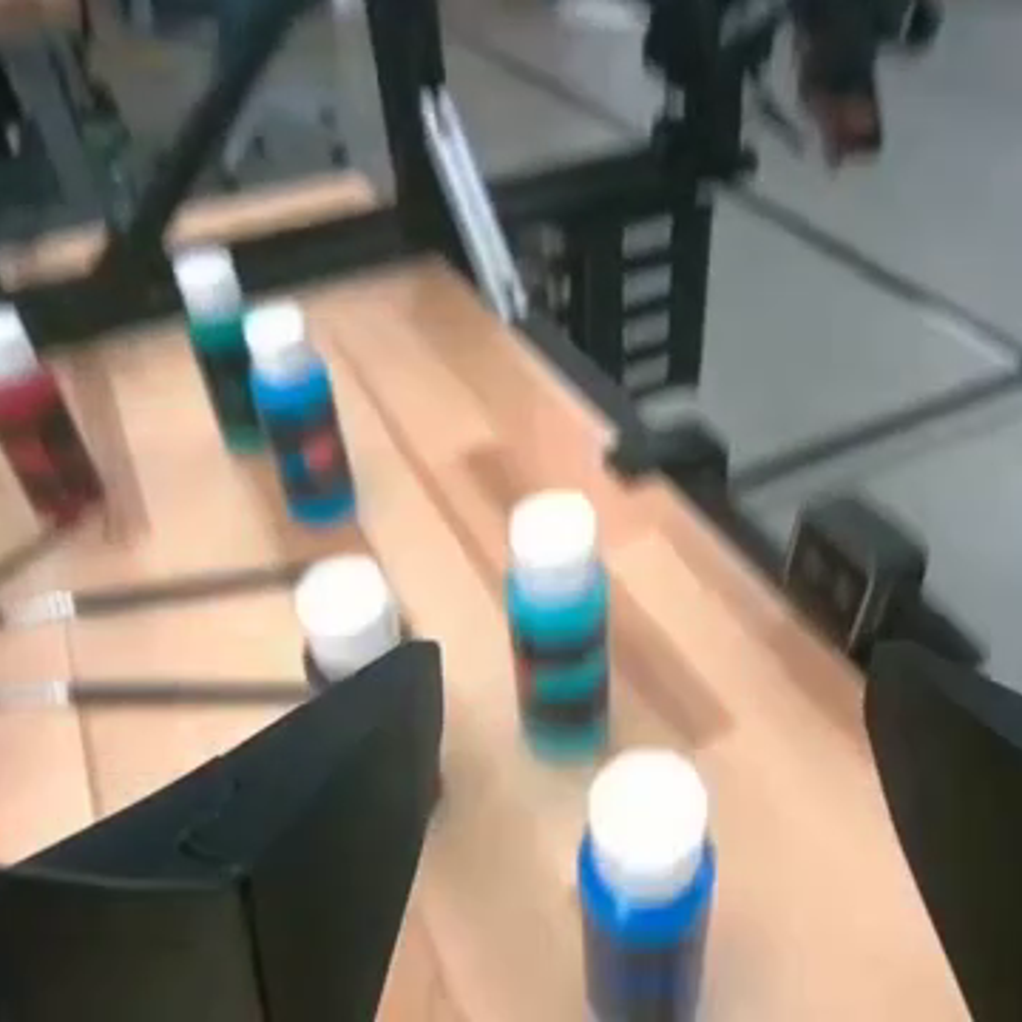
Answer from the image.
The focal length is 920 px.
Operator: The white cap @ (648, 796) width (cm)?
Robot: 2.6 cm
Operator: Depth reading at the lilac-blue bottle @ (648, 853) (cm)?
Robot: 20.2 cm
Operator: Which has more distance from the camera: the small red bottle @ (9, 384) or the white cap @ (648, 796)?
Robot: the small red bottle
